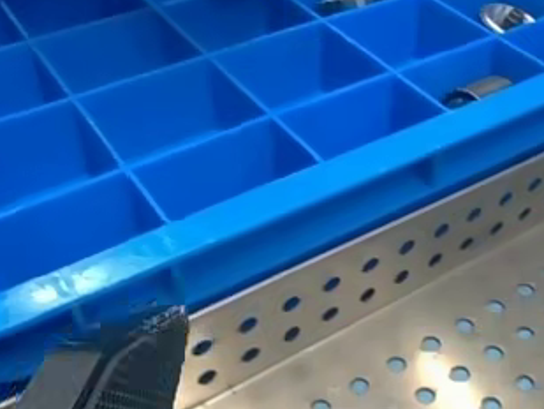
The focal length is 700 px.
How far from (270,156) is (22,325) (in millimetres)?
128

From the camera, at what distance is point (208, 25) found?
0.35 meters

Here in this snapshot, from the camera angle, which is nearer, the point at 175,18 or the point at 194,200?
the point at 194,200

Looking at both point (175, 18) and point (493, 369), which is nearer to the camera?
point (493, 369)

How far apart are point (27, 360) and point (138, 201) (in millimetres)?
73

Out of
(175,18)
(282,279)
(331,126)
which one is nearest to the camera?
(282,279)

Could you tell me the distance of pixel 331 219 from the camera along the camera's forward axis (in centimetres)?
22.0

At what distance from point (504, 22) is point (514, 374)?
0.19 m

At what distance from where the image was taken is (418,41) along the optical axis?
350 mm

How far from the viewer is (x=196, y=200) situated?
0.27 meters

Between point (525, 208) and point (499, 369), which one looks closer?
point (499, 369)

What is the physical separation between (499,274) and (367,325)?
0.06m

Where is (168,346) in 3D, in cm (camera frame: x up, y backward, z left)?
(-1.9, -9.4, 1.4)

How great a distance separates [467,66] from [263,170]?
0.11m

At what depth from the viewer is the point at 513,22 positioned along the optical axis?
1.100ft

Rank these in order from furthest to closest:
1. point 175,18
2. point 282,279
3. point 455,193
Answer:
point 175,18 → point 455,193 → point 282,279

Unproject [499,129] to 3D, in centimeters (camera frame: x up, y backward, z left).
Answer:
(2.7, -24.4, -8.1)

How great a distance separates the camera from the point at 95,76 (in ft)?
1.07

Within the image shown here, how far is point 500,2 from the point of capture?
0.36 meters

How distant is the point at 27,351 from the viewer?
0.19 metres

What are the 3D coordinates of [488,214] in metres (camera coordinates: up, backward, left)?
(-0.003, -0.245, -0.078)

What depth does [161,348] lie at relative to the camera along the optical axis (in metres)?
0.09

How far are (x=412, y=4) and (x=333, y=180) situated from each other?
0.17 metres
